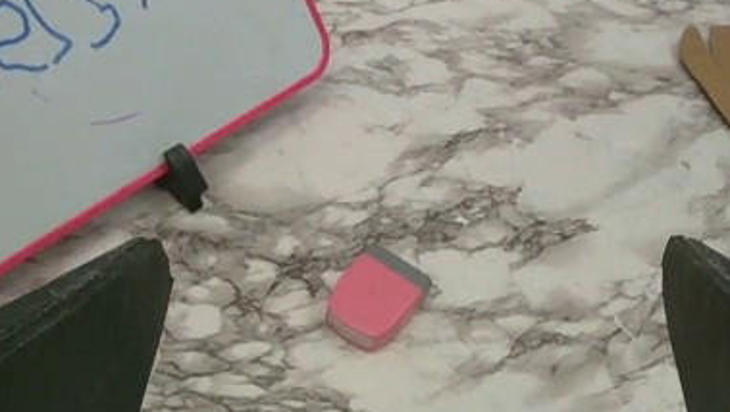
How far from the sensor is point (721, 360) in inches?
4.52

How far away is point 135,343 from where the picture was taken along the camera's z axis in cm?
14.0

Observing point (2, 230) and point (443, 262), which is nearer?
point (2, 230)

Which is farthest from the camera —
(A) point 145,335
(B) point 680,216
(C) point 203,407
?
(B) point 680,216

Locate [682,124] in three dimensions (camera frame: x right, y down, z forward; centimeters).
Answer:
(24.4, -6.2, 61.6)

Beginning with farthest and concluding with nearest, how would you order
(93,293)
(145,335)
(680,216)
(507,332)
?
(680,216), (507,332), (145,335), (93,293)

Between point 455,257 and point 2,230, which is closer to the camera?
point 2,230

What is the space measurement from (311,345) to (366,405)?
45 millimetres

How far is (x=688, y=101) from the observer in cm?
63.4

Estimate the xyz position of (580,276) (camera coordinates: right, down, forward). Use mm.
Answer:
(135, 44, 515)

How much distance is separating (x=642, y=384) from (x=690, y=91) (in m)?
0.276

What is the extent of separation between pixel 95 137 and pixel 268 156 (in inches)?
4.51

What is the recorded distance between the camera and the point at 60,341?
11.3 cm

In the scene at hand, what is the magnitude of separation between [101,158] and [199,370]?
0.127 m

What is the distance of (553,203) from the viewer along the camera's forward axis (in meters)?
0.551

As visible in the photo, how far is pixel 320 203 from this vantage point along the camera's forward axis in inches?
20.77

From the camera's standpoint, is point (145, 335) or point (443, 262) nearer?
point (145, 335)

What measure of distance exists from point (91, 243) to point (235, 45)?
14.3 centimetres

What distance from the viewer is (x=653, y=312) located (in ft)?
1.655

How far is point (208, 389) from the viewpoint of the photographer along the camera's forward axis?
444 mm

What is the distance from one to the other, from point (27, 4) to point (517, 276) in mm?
312

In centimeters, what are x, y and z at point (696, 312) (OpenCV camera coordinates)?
(5.2, 1.7, 12.7)

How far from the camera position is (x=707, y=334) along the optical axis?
0.121 meters
